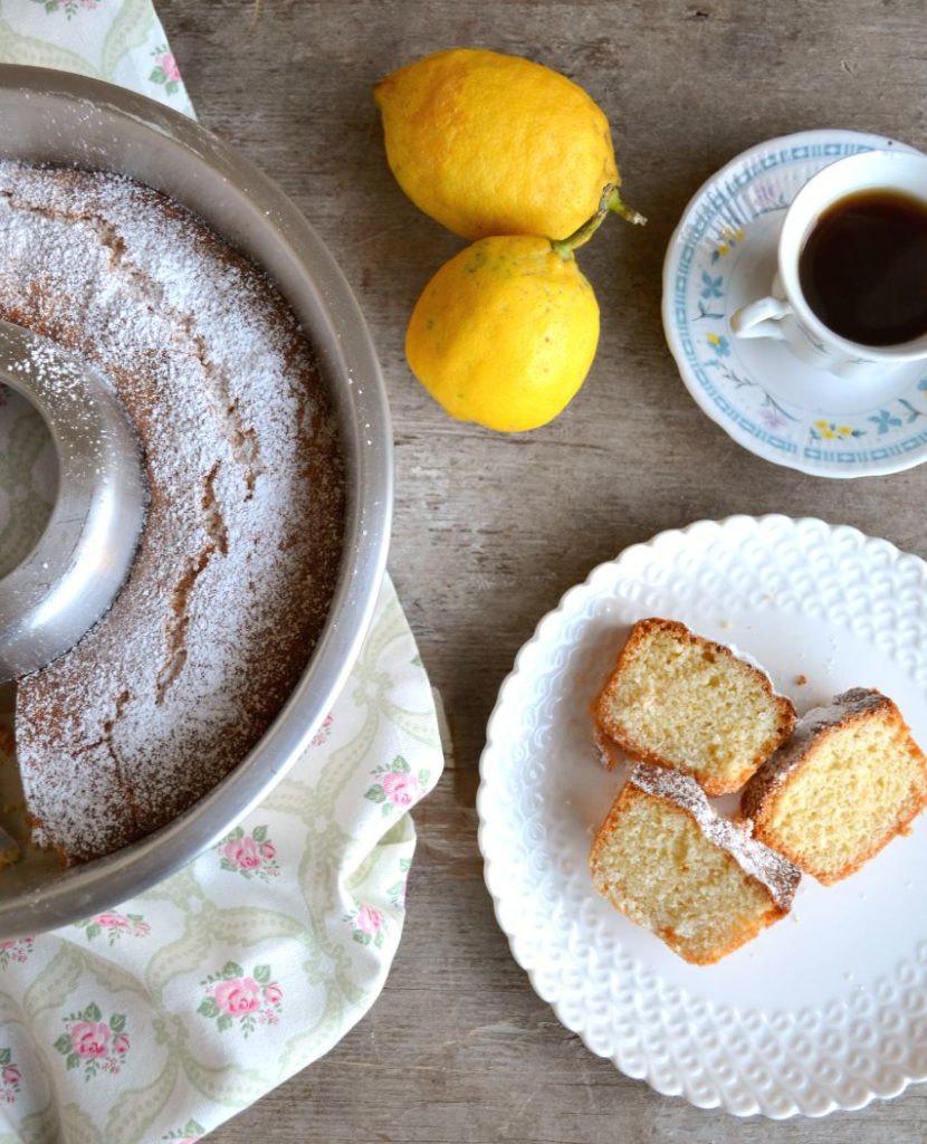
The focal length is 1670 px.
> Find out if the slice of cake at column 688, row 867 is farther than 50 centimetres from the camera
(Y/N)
Y
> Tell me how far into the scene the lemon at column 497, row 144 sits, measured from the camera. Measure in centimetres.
around 55.2 centimetres
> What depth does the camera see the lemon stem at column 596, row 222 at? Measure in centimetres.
around 55.4 centimetres
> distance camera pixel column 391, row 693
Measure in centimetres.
around 59.2 centimetres
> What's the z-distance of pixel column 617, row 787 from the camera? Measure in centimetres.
around 60.4 centimetres
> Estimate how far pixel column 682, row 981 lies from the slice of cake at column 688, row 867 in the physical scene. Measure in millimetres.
around 45 millimetres
